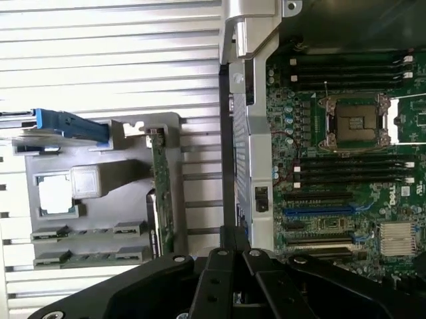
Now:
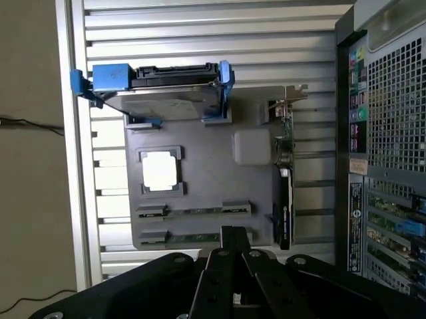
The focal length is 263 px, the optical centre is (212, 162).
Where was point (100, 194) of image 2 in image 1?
[7, 216]
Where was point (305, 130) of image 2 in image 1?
[197, 153]
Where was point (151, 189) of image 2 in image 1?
[48, 212]
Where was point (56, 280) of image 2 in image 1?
hidden
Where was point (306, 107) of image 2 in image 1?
[198, 131]
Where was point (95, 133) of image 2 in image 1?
[1, 158]
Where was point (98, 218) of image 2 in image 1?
[3, 240]
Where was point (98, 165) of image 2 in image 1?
[4, 189]
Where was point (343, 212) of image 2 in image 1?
hidden
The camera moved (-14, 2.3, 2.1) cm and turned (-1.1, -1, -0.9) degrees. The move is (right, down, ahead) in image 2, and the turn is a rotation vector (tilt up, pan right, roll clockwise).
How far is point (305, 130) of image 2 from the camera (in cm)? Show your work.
Match in image 1: (197, 153)
Lens distortion: small
Without the rotation = (197, 153) rotated by (1.1, 1, 0.9) degrees = (202, 148)
Disparity in x = 202 - 305 = -103 px
Pixels from centre = 202 - 212 = -10 px
Depth = (focal length * move right - pixels from centre * move ahead) / disparity = (263 * (-14) - (-10) * 2.1) / (-103) = (-3682 - (-21)) / (-103) = -3661 / (-103) = 35.5 cm
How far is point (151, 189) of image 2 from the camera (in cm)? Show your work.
Match in image 1: (48, 212)
Lens distortion: small
Without the rotation = (48, 212) rotated by (1.1, 1, 0.9) degrees = (54, 204)
Disparity in x = 54 - 151 = -97 px
Pixels from centre = 54 - 212 = -158 px
Depth = (focal length * move right - pixels from centre * move ahead) / disparity = (263 * (-14) - (-158) * 2.1) / (-97) = (-3682 - (-331.8)) / (-97) = -3350.2 / (-97) = 34.5 cm
